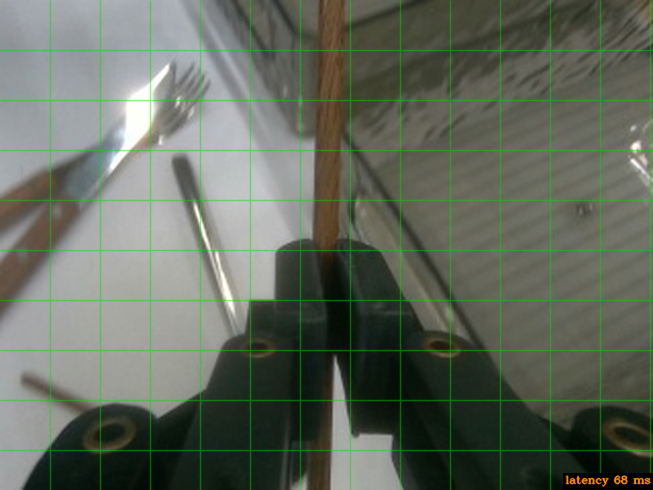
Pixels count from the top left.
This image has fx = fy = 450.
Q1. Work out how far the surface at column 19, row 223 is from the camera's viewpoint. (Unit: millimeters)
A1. 230 mm

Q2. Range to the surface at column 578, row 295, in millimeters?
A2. 241 mm

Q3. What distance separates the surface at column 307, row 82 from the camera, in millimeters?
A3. 223 mm

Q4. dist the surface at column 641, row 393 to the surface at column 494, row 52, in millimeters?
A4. 176 mm

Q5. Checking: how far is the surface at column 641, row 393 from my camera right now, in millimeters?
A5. 224 mm

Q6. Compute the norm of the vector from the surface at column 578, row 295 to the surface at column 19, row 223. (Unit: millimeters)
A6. 302 mm

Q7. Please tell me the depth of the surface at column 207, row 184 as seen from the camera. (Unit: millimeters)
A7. 249 mm

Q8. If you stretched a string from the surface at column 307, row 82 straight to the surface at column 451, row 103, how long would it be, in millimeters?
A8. 77 mm

